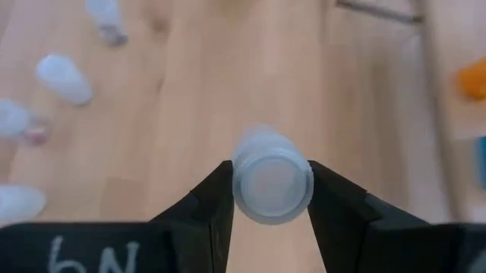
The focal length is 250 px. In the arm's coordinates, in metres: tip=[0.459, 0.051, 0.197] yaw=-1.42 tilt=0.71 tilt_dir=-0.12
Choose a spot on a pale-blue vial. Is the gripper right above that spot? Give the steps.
Pale-blue vial: pixel (271, 178)
Spot straight below the gripper: (266, 178)
Gap right in the image: about -0.002 m
Gap up in the image: about -0.002 m
Image right, in the arm's axes = (cos(yaw), sin(yaw)) = (cos(-1.42), sin(-1.42)) = (0.150, -0.989)
Image up, in the arm's axes = (-sin(yaw), cos(yaw)) = (0.989, 0.150)
Move = gap right * image right + gap up * image up = -0.002 * (0.150, -0.989) + (-0.002) * (0.989, 0.150) = (-0.002, 0.002) m
Goal = tip + move = (0.459, 0.051) + (-0.002, 0.002) = (0.457, 0.053) m
Distance to move = sqrt((-0.002)^2 + 0.002^2) = 0.003 m
Lined up (within 0.02 m)? 0.003 < 0.02, so yes
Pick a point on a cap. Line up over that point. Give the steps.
Cap: pixel (237, 182)
Spot straight below the gripper: (266, 178)
Gap right in the image: about -0.016 m
Gap up in the image: about -0.003 m
Image right, in the arm's axes = (cos(yaw), sin(yaw)) = (cos(-1.42), sin(-1.42)) = (0.150, -0.989)
Image up, in the arm's axes = (-sin(yaw), cos(yaw)) = (0.989, 0.150)
Move = gap right * image right + gap up * image up = -0.016 * (0.150, -0.989) + (-0.003) * (0.989, 0.150) = (-0.005, 0.015) m
Goal = tip + move = (0.459, 0.051) + (-0.005, 0.015) = (0.454, 0.066) m
Distance to move = sqrt((-0.005)^2 + 0.015^2) = 0.016 m
Already lined up (within 0.02 m)? 0.016 < 0.02, so yes
